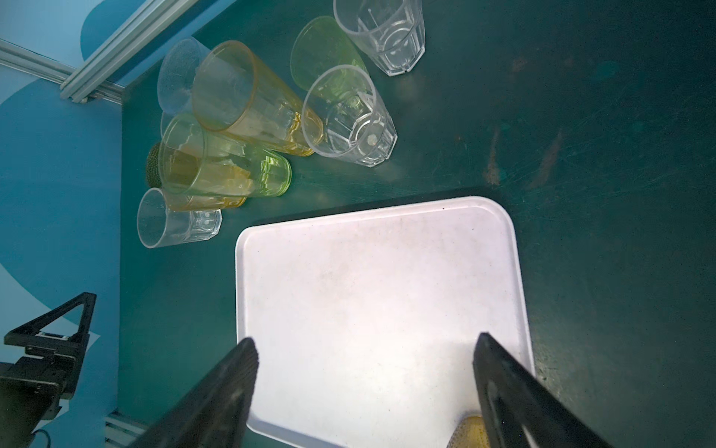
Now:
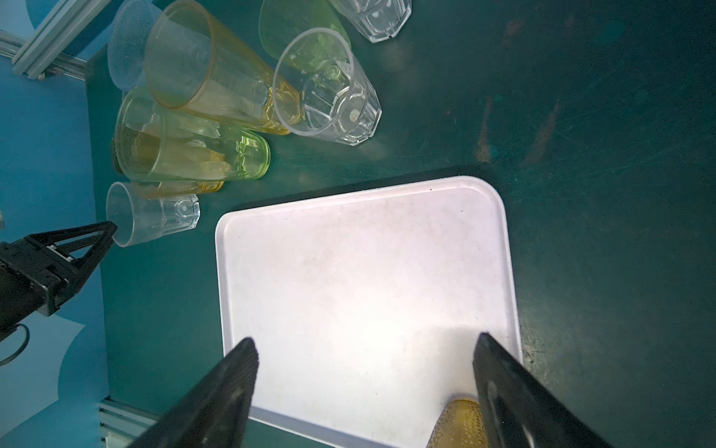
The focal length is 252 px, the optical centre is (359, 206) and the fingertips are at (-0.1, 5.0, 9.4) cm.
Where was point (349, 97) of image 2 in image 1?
[368, 123]
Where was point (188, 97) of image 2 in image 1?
[227, 121]
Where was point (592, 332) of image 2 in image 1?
[601, 348]
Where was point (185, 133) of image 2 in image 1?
[222, 152]
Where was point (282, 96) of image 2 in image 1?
[307, 122]
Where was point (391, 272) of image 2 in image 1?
[404, 287]
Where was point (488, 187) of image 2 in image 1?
[498, 207]
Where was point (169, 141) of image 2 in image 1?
[207, 160]
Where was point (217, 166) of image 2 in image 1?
[242, 183]
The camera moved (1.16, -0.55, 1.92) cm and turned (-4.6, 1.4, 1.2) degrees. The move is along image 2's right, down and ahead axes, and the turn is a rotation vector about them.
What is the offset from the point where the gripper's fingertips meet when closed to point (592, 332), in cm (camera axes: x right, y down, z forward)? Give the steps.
Match in image 1: (601, 348)
Lens distortion: small
Corrected for the turn = (601, 348) rotated by (4.6, -1.4, -1.2) degrees = (583, 315)
Parallax in y = 315 − 332 = -17 px
Pixels from centre = 315 − 206 = 109 px
Depth = (focal length × move down − pixels from centre × move ahead) ÷ parallax = (252 × (-0.55) − 109 × 1.92) ÷ (-17) = (-138.6 − 209.28) ÷ (-17) = -347.88 ÷ (-17) = 20.5 cm
Right of the camera ≈ 18.9 cm
Down from the camera ≈ 9.6 cm
Offset = (right, down, depth) − fingertips = (18.9, 9.6, 20.5) − (-0.1, 5.0, 9.4) = (19.0, 4.6, 11.1) cm
Is that point where the fingertips would close? no
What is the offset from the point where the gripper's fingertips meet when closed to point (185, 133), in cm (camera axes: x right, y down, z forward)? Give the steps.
Match in image 1: (222, 152)
Lens distortion: small
Corrected for the turn = (222, 152) rotated by (4.6, -1.4, -1.2) degrees = (210, 133)
Parallax in x = 210 − 185 = 25 px
Pixels from centre = 210 − 359 = -149 px
Depth = (focal length × move right − pixels from centre × move ahead) ÷ parallax = (252 × 1.16 − (-149) × 1.92) ÷ 25 = (292.32 − (-286.08)) ÷ 25 = 578.4 ÷ 25 = 23.1 cm
Right of the camera ≈ -16.0 cm
Down from the camera ≈ -6.2 cm
Offset = (right, down, depth) − fingertips = (-16.0, -6.2, 23.1) − (-0.1, 5.0, 9.4) = (-15.9, -11.2, 13.7) cm
Is that point where the fingertips would close? no
